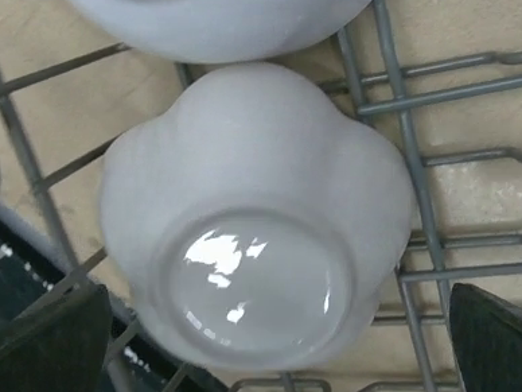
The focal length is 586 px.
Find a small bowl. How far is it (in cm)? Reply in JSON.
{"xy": [256, 227], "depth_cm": 15.1}
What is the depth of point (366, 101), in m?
0.181
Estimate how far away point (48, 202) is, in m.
0.169
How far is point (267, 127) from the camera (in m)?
0.157
